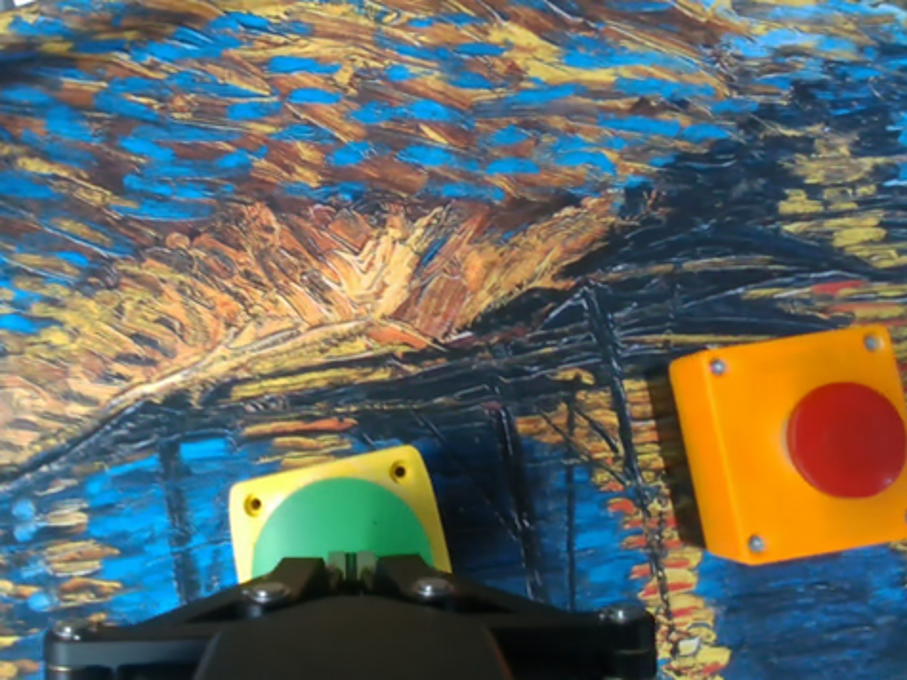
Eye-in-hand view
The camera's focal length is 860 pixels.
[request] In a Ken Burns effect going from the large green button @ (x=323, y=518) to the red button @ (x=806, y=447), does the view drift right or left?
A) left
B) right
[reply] B
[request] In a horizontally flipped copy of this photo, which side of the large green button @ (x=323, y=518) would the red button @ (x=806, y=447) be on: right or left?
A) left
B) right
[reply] A
